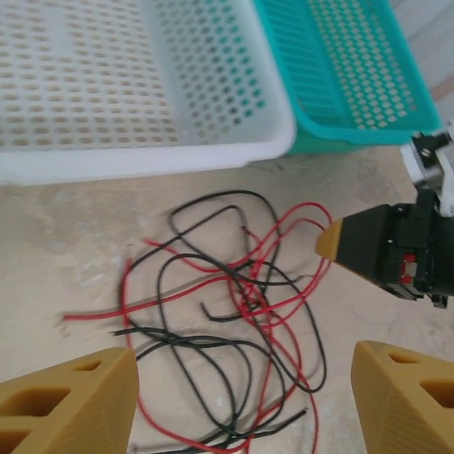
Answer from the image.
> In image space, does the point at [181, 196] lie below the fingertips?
no
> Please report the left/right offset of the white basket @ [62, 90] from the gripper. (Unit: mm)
148 mm to the left
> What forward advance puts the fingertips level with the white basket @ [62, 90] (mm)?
250 mm
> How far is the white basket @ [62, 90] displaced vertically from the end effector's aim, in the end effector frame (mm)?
39 mm up
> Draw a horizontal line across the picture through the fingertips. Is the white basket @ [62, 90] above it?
yes
